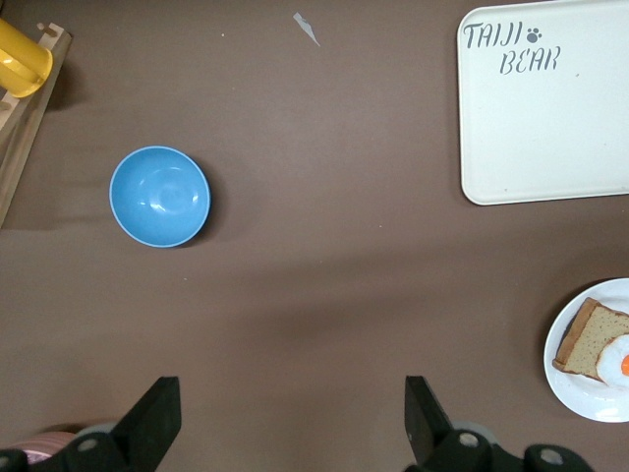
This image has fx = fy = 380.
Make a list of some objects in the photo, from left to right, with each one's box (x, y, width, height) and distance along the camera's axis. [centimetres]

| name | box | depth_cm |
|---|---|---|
| yellow mug | [0, 19, 53, 79] | 45.0 |
| wooden mug rack | [0, 24, 72, 204] | 52.5 |
| blue bowl | [109, 146, 102, 102] | 54.7 |
| white paper scrap | [293, 13, 27, 34] | 52.1 |
| white tray | [457, 0, 172, 205] | 52.6 |
| white plate | [543, 278, 86, 145] | 56.9 |
| bread slice | [552, 298, 77, 84] | 53.5 |

